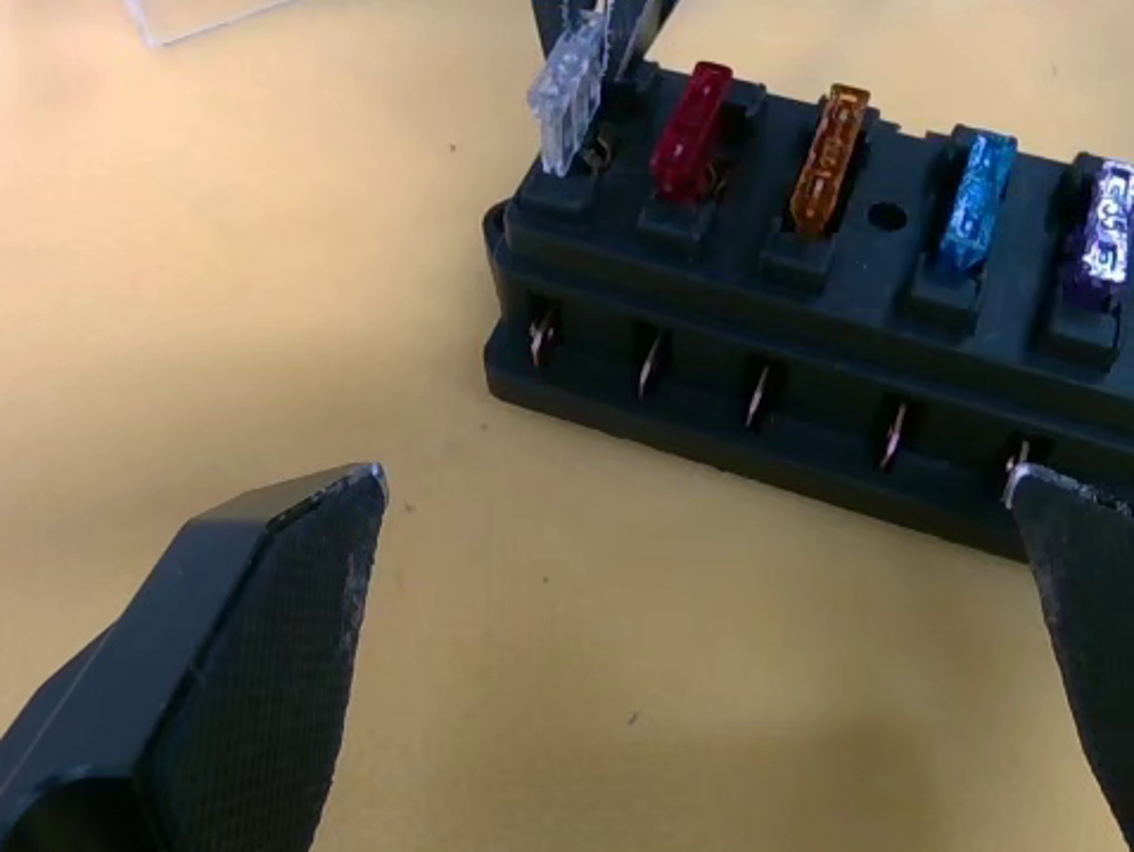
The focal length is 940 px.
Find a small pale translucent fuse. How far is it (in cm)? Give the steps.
Position in the image: (568, 88)
Endpoints: (541, 157), (598, 13)
Apparent size = √((598 − 541)² + (157 − 13)²) = 155 px
Real size ≈ 1.9 cm
Depth = focal length × real size / apparent size = 940 × 1.9 / 155 = 11.5 cm
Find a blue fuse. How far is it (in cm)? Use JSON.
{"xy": [978, 198], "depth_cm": 11.5}
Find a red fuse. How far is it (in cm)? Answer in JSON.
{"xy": [684, 150], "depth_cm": 11.6}
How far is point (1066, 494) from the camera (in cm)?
9.3
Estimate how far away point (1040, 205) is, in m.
0.122
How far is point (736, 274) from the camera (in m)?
0.116
